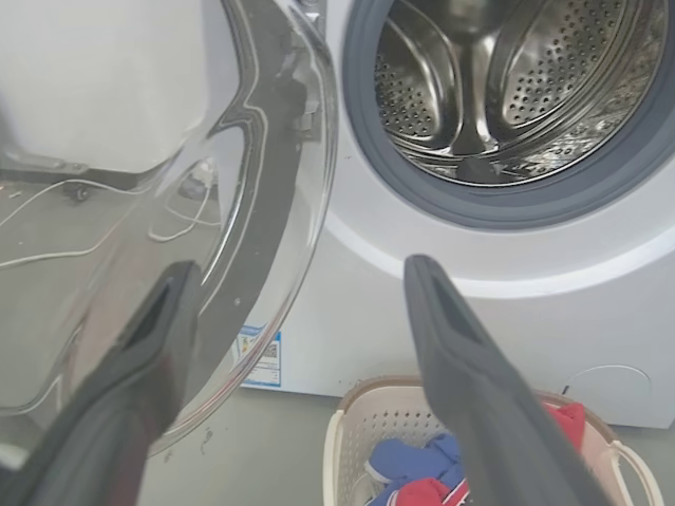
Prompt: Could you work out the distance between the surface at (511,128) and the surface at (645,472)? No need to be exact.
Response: Best guess: 59 centimetres.

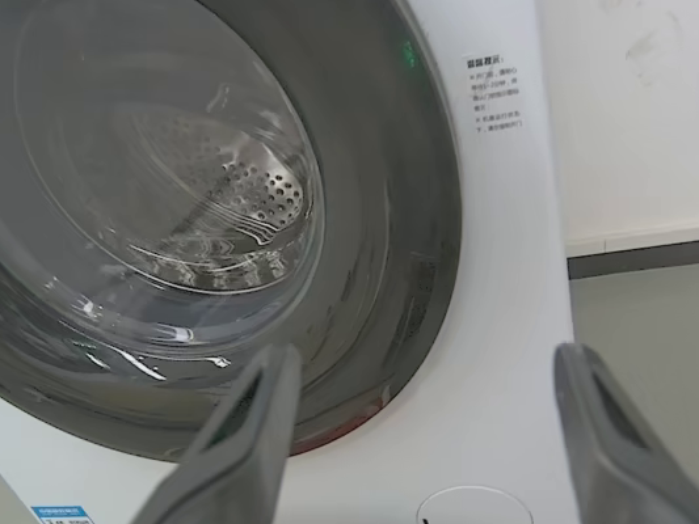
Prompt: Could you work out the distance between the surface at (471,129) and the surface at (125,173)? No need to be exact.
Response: Best guess: 28 centimetres.

